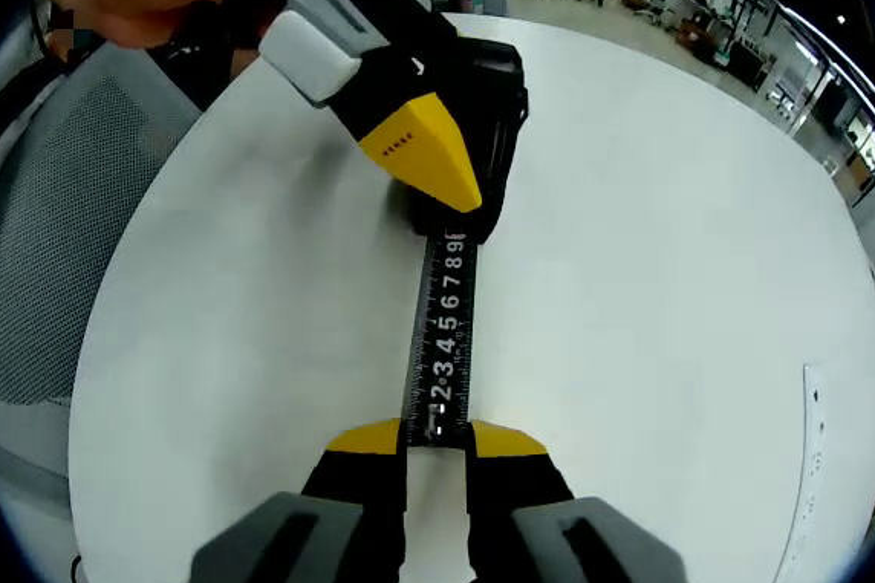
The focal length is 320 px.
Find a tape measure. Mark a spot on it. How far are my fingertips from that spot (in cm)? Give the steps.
Where the fingertips would meet: pixel (452, 416), depth ≈ 12.5 cm
Tape measure: pixel (438, 384), depth ≈ 12.0 cm
Ahead = object depth - fingertip depth = 12.0 - 12.5 = -0.5 cm
Right of the fingertips ≈ -0.6 cm
Down from the fingertips ≈ -1.7 cm
Straight-line distance = sqrt(ahead^2 + right^2 + down^2) = sqrt((-0.5)^2 + (-0.6)^2 + (-1.7)^2) = 1.9 cm
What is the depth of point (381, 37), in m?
0.089
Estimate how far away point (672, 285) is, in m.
0.159
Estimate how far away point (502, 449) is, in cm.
8.2
